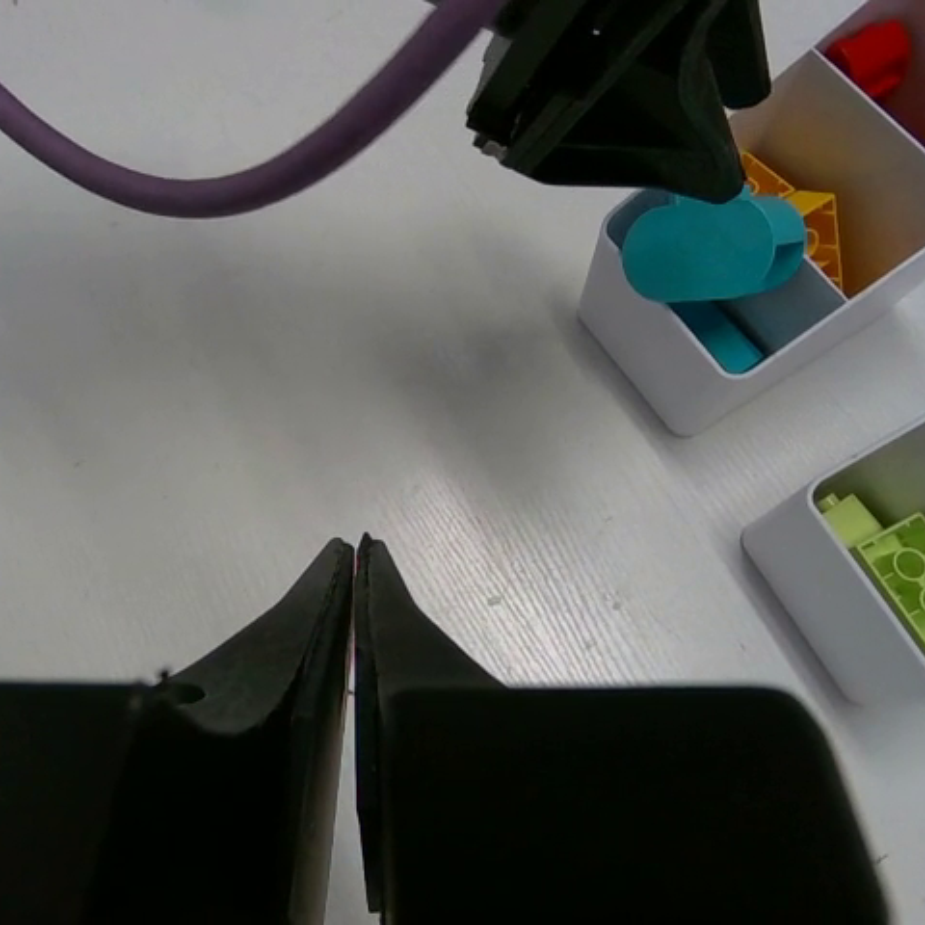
fingertip-to-red lego at pixel (x=873, y=56) distance (centimeters): 32
required lateral move for the small lime-green studded plastic brick at pixel (x=924, y=582): right
the small lime-green studded plastic brick at pixel (x=924, y=582) along-axis distance ahead of gripper (centimeters): 7
